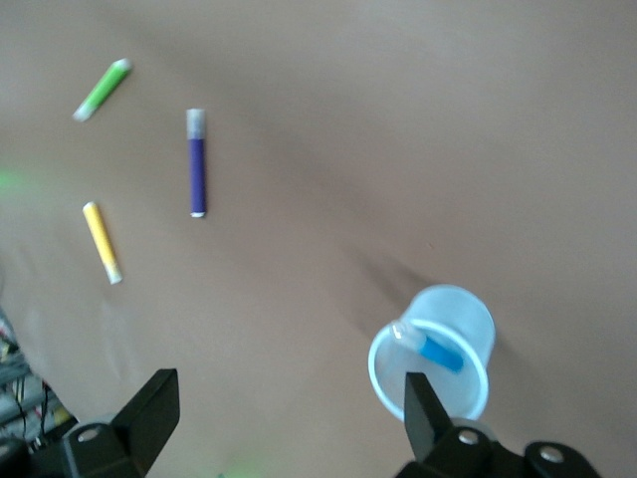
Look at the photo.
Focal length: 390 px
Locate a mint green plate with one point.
I don't see any mint green plate in this image.
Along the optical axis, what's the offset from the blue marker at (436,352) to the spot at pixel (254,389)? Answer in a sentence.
Seen from the camera, the spot at pixel (254,389) lies further off than the blue marker at (436,352) by about 196 mm.
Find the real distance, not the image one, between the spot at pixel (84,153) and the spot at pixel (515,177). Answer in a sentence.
Between the spot at pixel (84,153) and the spot at pixel (515,177), the distance is 610 mm.
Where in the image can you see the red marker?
This photo doesn't show any red marker.
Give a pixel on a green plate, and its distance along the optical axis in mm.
I can't see the green plate here.
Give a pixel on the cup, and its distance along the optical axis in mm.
(473,328), 303 mm
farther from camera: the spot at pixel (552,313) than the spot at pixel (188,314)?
no
